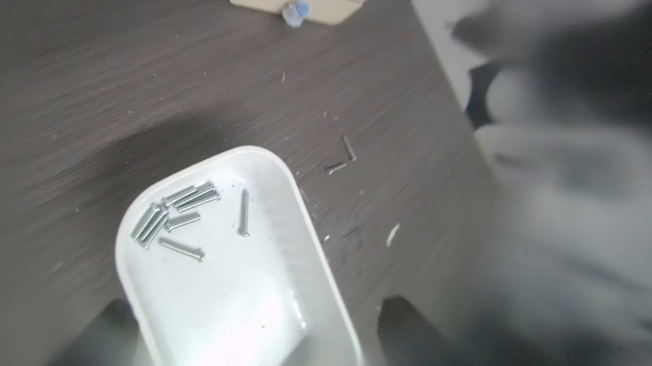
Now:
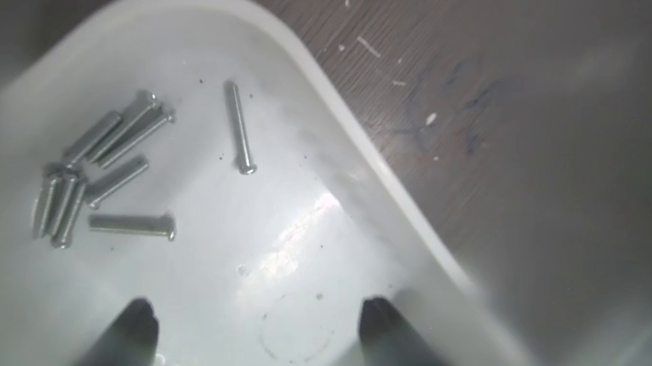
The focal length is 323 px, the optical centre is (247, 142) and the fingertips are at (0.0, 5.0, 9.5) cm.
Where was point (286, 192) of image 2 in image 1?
[259, 253]
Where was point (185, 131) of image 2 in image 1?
[220, 207]
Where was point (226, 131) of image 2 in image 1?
[238, 213]
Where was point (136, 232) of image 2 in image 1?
[183, 252]
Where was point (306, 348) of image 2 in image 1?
[249, 364]
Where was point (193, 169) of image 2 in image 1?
[219, 226]
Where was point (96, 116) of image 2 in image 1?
[184, 186]
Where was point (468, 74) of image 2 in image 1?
[344, 220]
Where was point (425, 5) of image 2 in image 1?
[328, 183]
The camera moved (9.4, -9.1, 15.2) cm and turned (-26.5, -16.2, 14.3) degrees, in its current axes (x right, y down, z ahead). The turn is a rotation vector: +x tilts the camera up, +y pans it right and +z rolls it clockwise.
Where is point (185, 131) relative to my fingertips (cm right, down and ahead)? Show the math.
Same point in image 1: (220, 207)
Lens distortion: small
With the camera's turn undone = (220, 207) rotated by (26.5, 16.2, -14.3) degrees = (311, 48)
Disparity in x = 311 - 185 = 126 px
Pixels from centre = 311 - 247 = 64 px
Depth = (focal length · move right - pixels from centre · move ahead) / disparity = (323 · 9.4 - 64 · 15.2) / 126 = (3036.2 - 972.8) / 126 = 2063.4 / 126 = 16.4 cm
Right of the camera = (x - centre x) · depth / focal length = (185 - 247) · 16.4 / 323 = -3.1 cm
Down from the camera = (y - centre y) · depth / focal length = (131 - 142) · 16.4 / 323 = -0.6 cm
From the fingertips = (right, down, depth) - fingertips = (-3.1, -0.6, 16.4) - (0.0, 5.0, 9.5) = (-3.1, -5.6, 6.9) cm
Would the fingertips close on that exact spot? no
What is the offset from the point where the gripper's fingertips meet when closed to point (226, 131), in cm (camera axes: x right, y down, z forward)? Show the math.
Same point in image 1: (238, 213)
Lens distortion: small
With the camera's turn undone = (238, 213) rotated by (26.5, 16.2, -14.3) degrees = (332, 49)
Disparity in x = 332 - 226 = 106 px
Pixels from centre = 332 - 247 = 85 px
Depth = (focal length · move right - pixels from centre · move ahead) / disparity = (323 · 9.4 - 85 · 15.2) / 106 = (3036.2 - 1292) / 106 = 1744.2 / 106 = 16.5 cm
Right of the camera = (x - centre x) · depth / focal length = (226 - 247) · 16.5 / 323 = -1.1 cm
Down from the camera = (y - centre y) · depth / focal length = (131 - 142) · 16.5 / 323 = -0.6 cm
From the fingertips = (right, down, depth) - fingertips = (-1.1, -0.6, 16.5) - (0.0, 5.0, 9.5) = (-1.1, -5.6, 7.0) cm
Would the fingertips close on that exact spot? no
